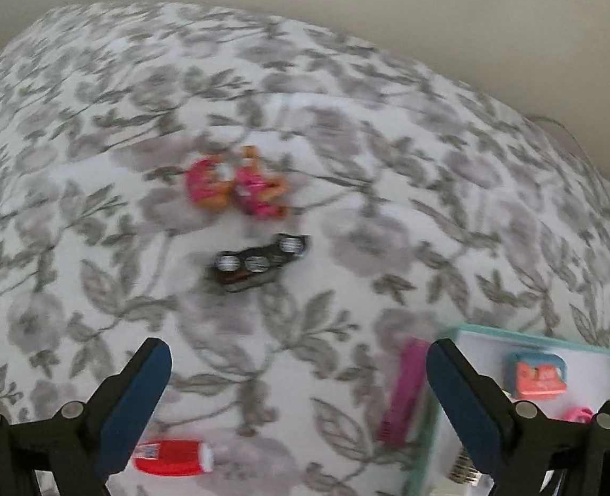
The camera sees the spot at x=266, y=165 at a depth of 27.2 centimeters.
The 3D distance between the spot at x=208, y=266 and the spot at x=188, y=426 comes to 11.9 centimeters.
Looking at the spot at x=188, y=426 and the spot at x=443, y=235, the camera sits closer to the spot at x=188, y=426.
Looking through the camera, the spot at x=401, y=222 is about 25.6 centimeters away.
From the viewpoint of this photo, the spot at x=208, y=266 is 23.6 centimeters away.
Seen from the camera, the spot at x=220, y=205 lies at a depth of 23.7 centimeters.
